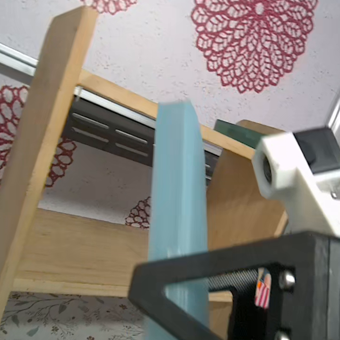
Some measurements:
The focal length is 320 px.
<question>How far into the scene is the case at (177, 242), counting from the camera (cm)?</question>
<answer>Approximately 14.3 centimeters.</answer>
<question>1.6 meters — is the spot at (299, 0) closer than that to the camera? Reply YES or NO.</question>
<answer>YES.</answer>
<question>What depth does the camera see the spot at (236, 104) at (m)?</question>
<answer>Approximately 0.810 meters.</answer>
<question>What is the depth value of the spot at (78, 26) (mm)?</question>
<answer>Approximately 294 millimeters.</answer>
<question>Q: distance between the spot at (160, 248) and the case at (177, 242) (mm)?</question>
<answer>Approximately 9 millimeters.</answer>
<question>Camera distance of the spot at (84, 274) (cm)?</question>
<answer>Approximately 40.2 centimeters.</answer>
